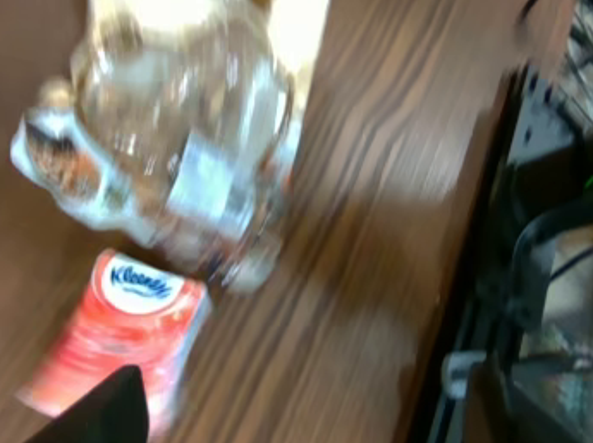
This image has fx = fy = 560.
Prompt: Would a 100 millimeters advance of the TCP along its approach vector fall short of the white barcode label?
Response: Yes.

